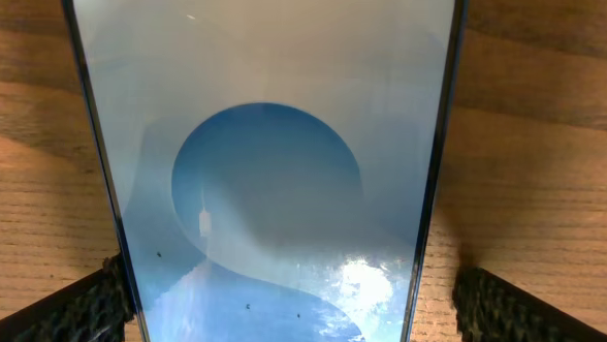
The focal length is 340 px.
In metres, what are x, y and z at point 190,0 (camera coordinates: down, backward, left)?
(-0.031, -0.061, 0.021)

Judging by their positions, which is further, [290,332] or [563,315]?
[290,332]

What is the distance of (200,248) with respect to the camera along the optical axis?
83 millimetres

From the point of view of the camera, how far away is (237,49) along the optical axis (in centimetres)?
6.4

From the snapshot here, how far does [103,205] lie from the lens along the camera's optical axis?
86 millimetres

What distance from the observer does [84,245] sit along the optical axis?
0.09 metres

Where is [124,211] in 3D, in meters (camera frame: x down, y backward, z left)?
(0.010, -0.080, 0.043)

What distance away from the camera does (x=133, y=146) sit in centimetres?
7.3

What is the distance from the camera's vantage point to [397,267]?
0.281ft

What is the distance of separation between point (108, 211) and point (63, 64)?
0.122 feet

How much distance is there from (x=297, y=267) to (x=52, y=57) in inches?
2.93

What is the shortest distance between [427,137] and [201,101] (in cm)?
4.8

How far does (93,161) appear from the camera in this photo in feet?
0.27

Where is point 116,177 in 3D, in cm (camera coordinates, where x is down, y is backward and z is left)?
(0.1, -7.6, 4.3)

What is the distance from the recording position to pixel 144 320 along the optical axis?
0.306ft

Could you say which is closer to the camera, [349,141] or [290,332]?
[349,141]

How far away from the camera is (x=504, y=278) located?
95mm

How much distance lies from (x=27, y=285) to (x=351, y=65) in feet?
0.36

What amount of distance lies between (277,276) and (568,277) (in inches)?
3.23

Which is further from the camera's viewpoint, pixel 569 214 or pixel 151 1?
pixel 569 214
